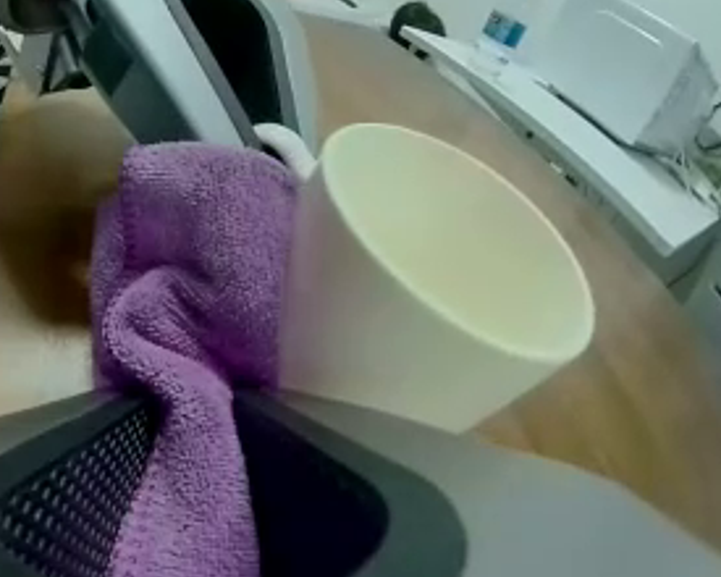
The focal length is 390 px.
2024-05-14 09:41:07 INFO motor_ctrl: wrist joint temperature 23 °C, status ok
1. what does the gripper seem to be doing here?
it seems to be handling a purple cloth right beside a white cup, maybe to wipe it.
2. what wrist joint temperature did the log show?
23 °c
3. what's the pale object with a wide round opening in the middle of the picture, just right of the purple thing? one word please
cup
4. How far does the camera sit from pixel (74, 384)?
11.0 cm.
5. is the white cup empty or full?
it looks empty.
